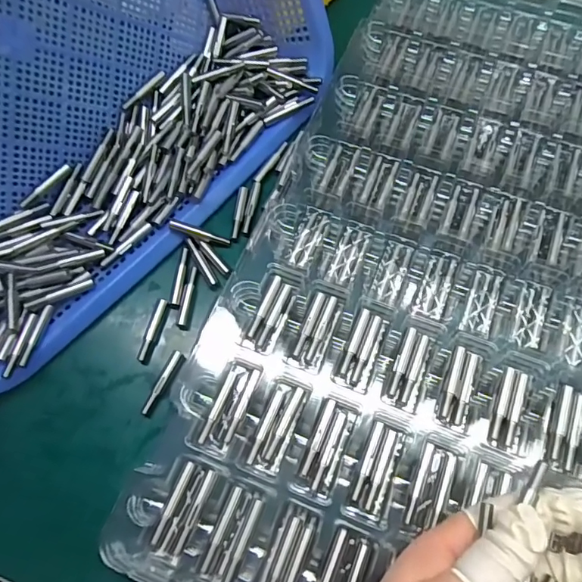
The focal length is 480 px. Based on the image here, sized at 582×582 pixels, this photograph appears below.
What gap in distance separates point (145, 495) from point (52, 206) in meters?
0.22

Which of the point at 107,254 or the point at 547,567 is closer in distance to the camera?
the point at 547,567

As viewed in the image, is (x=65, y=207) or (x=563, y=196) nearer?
(x=563, y=196)

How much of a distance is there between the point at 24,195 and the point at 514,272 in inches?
13.42

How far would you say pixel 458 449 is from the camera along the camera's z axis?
0.866 feet

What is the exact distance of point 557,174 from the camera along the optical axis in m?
0.34

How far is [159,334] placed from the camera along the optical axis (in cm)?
32.9

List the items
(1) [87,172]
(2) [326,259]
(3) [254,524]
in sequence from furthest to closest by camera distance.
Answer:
(1) [87,172], (2) [326,259], (3) [254,524]

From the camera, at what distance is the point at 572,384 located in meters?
0.28

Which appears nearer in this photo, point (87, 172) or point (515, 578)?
point (515, 578)

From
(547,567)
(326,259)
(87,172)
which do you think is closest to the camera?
(547,567)

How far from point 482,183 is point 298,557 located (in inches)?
10.46

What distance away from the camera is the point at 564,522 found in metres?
0.21

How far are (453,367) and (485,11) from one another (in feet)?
1.02

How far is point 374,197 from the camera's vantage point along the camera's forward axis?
344mm

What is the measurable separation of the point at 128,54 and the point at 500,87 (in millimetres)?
283

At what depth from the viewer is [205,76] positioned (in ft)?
1.23

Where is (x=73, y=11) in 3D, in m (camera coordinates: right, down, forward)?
(-0.144, -0.184, 0.324)

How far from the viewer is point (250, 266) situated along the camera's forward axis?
323 millimetres

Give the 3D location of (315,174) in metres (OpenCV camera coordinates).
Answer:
(0.018, -0.083, 0.345)

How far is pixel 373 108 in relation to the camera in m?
0.37

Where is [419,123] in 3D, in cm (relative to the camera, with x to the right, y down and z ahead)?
(9.7, -12.6, 35.9)

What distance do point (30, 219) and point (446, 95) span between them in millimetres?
323
